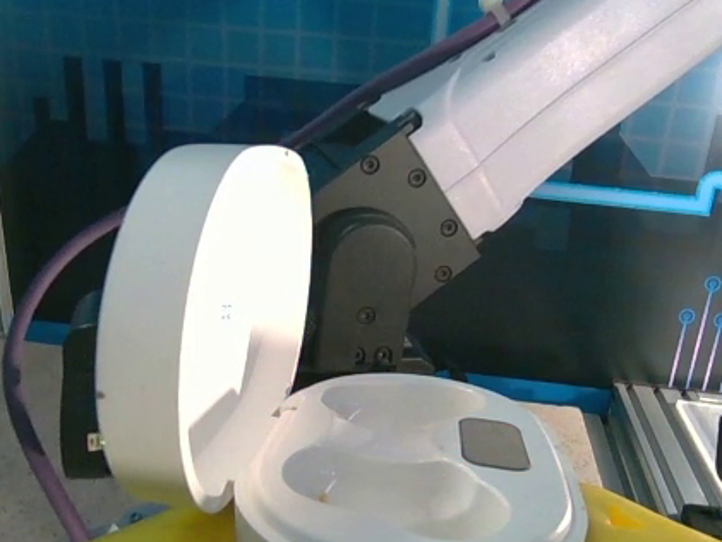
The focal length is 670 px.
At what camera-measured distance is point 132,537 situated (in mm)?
74

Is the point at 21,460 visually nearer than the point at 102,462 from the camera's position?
No

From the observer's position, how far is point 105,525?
0.477 metres

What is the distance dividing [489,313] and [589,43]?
19.75 inches

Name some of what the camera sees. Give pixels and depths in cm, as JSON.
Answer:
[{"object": "charging case", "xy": [409, 534], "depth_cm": 6.6}]

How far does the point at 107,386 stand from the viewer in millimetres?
63

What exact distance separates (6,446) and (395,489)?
58.7 centimetres

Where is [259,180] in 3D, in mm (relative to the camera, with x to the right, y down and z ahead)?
(-12, -11, 83)

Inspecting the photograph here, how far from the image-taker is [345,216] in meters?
0.223

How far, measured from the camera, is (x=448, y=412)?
0.092 meters

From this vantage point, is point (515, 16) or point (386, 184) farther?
point (515, 16)

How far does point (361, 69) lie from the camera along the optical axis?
665 mm

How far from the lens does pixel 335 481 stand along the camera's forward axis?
74mm

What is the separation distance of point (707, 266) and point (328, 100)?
424 millimetres

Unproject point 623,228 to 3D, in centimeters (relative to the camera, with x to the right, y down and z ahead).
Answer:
(26.8, -4.3, 66.8)

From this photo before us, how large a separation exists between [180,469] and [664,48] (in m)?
0.246

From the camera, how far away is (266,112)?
0.695m

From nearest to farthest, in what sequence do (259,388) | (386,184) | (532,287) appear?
(259,388), (386,184), (532,287)
